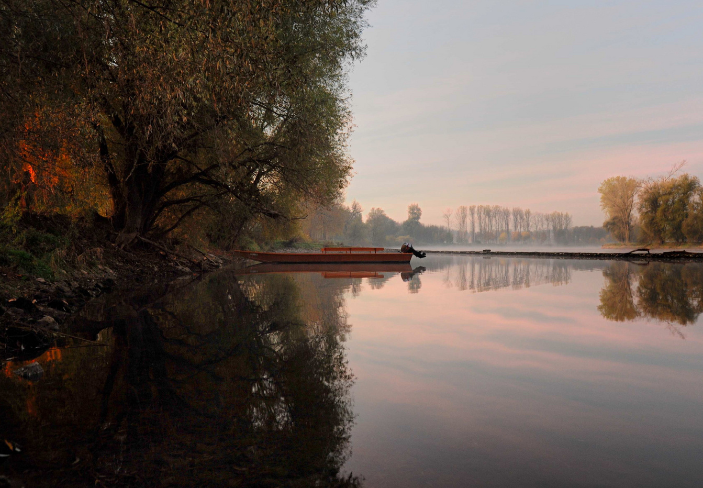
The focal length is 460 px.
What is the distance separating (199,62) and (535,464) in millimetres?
6932

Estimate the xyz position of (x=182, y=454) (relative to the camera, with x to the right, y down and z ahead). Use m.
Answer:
(-1.09, 1.35, 2.94)

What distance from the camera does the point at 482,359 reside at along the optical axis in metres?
5.86

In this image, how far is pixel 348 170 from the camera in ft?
79.1

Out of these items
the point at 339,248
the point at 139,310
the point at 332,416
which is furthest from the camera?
the point at 339,248

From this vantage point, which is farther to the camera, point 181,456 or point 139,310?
point 139,310

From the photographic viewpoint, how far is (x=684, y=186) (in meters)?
62.5

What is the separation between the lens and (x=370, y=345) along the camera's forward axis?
649 centimetres

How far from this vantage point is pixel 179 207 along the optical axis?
2203 centimetres

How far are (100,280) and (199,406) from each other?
11.1 m

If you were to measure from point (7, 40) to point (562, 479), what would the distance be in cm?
791

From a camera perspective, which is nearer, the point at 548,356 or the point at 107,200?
the point at 548,356

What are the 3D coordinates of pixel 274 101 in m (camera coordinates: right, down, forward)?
(-1.62, -2.99, 9.73)

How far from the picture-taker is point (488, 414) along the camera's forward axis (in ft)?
12.9

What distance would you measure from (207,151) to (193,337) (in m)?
12.2

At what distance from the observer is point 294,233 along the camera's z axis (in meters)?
30.5

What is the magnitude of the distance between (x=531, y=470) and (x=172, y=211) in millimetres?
21842

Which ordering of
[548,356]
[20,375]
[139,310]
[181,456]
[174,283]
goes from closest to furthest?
[181,456] → [20,375] → [548,356] → [139,310] → [174,283]

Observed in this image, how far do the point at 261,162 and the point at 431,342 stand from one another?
12009mm

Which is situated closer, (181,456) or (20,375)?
(181,456)

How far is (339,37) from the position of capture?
1708cm

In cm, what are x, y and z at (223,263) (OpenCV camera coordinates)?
(-829, 128, 2983)

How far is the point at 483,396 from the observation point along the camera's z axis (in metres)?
4.40
